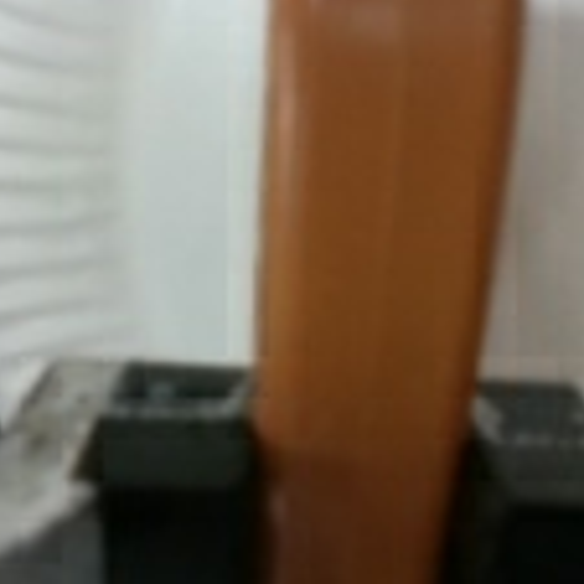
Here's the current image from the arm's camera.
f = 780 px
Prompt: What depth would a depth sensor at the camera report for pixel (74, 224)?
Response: The distance from the camera to pixel (74, 224) is 16cm.

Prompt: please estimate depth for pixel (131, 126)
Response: Relative to the camera, pixel (131, 126) sits at a depth of 15cm.

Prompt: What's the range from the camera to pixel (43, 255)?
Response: The camera is separated from pixel (43, 255) by 16cm.

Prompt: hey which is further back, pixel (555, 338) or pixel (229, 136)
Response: Of pixel (555, 338) and pixel (229, 136), the one farther from the camera is pixel (229, 136).

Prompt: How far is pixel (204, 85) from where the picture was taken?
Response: Measured from the camera, pixel (204, 85) is 14cm away.

